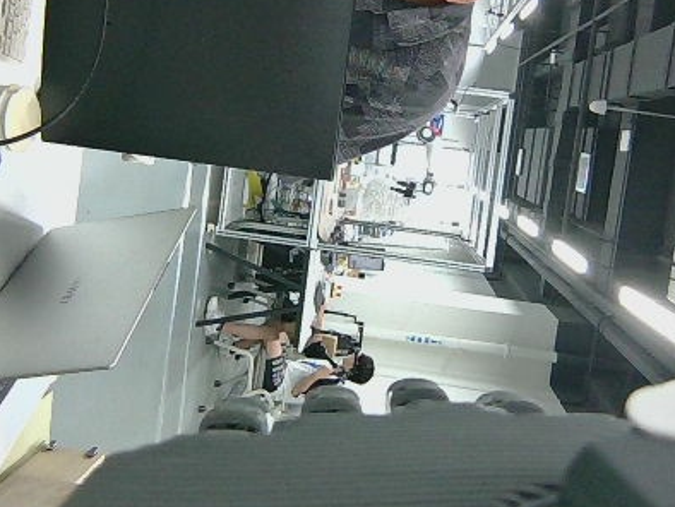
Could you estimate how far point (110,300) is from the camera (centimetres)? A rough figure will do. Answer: 88 cm.
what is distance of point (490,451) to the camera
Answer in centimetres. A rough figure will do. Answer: 10 cm.
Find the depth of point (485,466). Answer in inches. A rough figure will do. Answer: 4 in.
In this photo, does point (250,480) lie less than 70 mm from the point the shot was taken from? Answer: Nope.
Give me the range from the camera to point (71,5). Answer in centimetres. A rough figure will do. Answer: 80 cm.
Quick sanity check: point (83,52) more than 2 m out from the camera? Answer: Nope.
